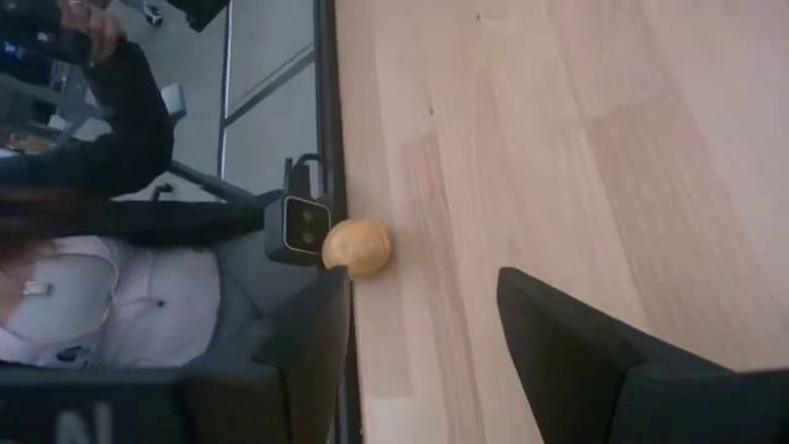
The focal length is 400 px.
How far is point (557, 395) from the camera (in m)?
0.075
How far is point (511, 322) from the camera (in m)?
0.096
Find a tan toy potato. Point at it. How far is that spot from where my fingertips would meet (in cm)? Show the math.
Where the fingertips would meet: at (431, 289), depth ≈ 10.9 cm
Tan toy potato: at (358, 244), depth ≈ 27.6 cm
Forward = object depth - fingertip depth = 27.6 - 10.9 = 16.7 cm
Right of the fingertips ≈ -3.4 cm
Down from the fingertips ≈ -0.2 cm
Total distance = √(forward² + right² + down²) = √(16.7² + (-3.4)² + (-0.2)²) = 17.0 cm
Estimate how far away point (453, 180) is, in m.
0.280
